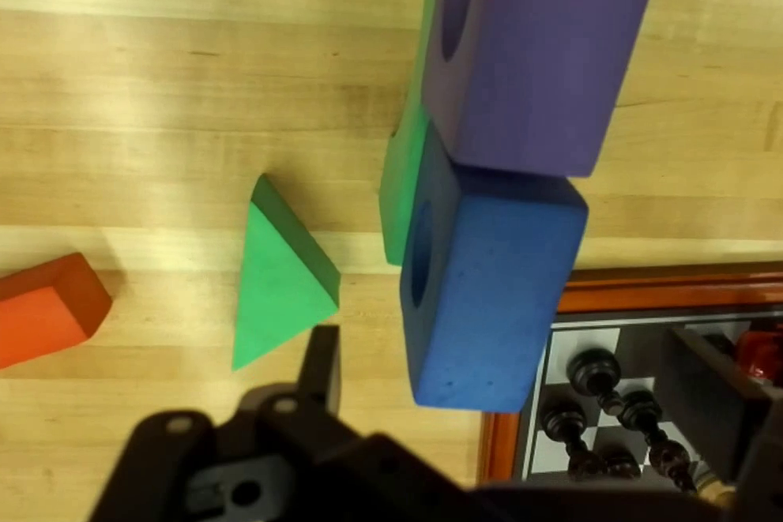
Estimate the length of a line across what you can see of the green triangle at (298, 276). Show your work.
Real span ~ 5.5 cm
Endpoints: (240, 272), (340, 280)
Span in pixels = sqrt((340 - 240)**2 + (280 - 272)**2) = 100 px
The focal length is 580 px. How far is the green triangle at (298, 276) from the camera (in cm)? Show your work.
Distance = focal length * real span / span in pixels = 580 * 5.5 / 100 = 31.9 cm
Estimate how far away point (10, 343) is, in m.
0.30
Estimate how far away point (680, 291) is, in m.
0.33
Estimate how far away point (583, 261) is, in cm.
33.7
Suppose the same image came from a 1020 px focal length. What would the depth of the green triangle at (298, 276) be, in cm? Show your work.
Distance = focal length * real span / span in pixels = 1020 * 5.5 / 100 = 56.1 cm
